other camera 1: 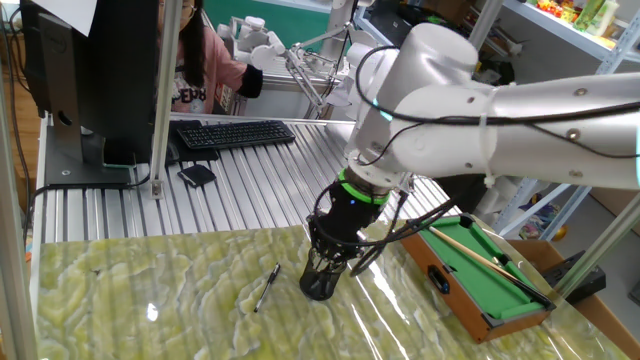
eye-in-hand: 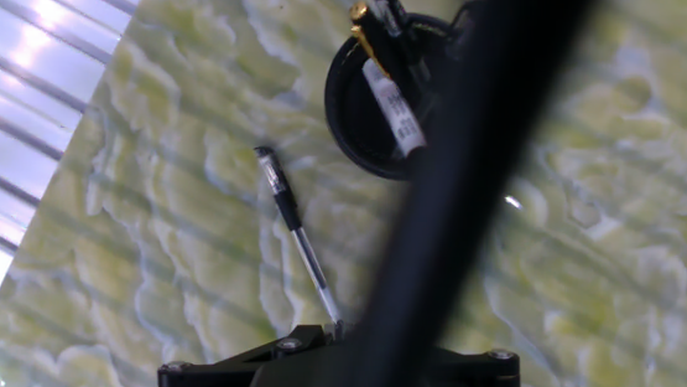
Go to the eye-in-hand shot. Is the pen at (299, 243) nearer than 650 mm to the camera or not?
yes

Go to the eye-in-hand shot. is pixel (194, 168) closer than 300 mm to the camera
no

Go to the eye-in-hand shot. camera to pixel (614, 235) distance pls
~407 mm

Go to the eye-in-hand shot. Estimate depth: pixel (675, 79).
~392 mm

